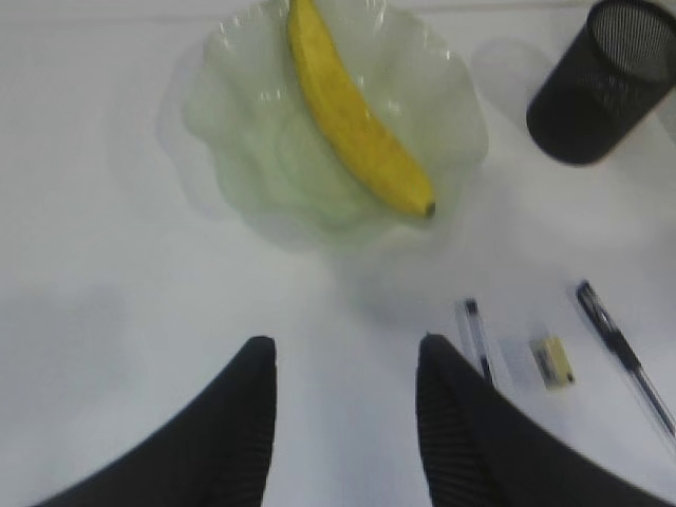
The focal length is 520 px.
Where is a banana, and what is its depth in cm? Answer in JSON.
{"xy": [364, 145], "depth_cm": 39.2}
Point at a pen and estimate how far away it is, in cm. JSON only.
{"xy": [616, 342], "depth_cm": 38.2}
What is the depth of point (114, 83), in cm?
42.4
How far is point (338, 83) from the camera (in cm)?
41.6
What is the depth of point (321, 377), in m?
0.351
